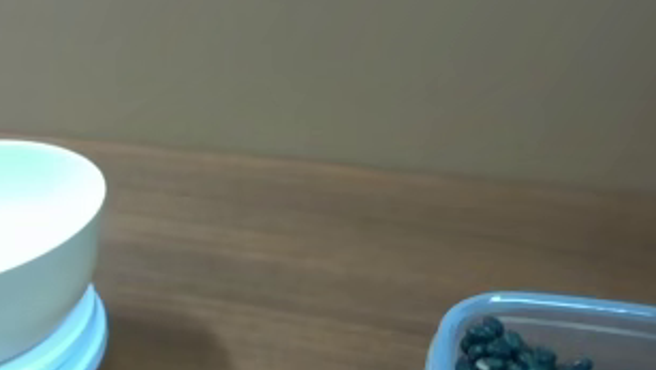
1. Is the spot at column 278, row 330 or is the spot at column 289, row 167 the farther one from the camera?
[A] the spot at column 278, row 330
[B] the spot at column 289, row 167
B
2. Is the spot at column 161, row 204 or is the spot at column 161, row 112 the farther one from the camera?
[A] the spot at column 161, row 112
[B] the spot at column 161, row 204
A
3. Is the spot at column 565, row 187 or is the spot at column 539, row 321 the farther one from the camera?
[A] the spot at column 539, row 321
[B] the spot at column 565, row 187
B
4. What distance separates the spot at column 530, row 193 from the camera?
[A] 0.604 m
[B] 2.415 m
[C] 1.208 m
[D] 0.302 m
A
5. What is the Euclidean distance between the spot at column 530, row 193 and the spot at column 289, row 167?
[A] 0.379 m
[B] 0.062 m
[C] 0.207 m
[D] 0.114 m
C
